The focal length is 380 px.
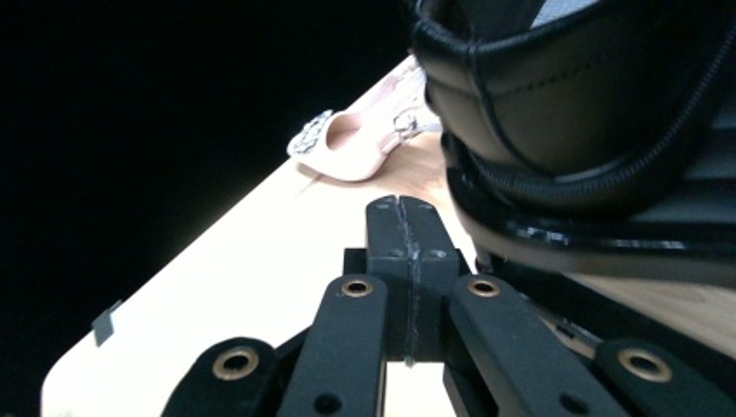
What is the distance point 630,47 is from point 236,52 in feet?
3.13

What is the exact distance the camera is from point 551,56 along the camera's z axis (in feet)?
0.29

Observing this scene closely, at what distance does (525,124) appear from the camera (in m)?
0.11

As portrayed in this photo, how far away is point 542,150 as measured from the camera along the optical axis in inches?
4.70

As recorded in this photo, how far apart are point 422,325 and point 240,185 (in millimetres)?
1014

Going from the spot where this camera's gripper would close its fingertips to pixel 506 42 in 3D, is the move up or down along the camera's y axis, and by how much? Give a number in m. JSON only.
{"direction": "up", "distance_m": 0.047}

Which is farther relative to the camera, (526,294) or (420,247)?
(526,294)

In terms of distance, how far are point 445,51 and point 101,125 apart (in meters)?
0.92

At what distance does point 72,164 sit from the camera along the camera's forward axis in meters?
0.79

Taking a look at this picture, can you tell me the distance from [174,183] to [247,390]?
39.02 inches

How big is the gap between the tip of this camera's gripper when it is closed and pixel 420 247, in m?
0.03

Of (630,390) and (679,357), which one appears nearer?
(630,390)

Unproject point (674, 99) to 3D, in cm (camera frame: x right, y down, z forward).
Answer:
(8.7, -3.0, 10.5)

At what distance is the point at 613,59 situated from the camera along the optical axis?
0.09 m

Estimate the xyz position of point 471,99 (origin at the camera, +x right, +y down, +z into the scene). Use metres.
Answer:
(0.031, -0.032, 0.111)

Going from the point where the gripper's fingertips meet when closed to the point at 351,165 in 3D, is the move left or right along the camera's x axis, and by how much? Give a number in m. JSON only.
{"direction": "left", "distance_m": 0.024}

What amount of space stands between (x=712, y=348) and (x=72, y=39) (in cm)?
98.3

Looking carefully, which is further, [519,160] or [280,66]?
[280,66]

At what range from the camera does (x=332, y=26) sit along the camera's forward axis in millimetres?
1003

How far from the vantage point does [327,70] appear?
104.1 centimetres

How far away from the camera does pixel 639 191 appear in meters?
0.12

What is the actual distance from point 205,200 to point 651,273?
1.01m

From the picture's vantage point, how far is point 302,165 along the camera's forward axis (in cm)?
45.1

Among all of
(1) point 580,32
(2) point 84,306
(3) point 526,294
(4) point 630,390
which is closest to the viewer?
(4) point 630,390

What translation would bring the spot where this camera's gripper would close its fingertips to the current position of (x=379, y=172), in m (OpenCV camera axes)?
(0.003, -0.042, 0.272)

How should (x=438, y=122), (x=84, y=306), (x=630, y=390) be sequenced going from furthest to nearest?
1. (x=84, y=306)
2. (x=438, y=122)
3. (x=630, y=390)

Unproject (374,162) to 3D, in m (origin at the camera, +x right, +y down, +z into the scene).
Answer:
(0.007, -0.043, 0.358)
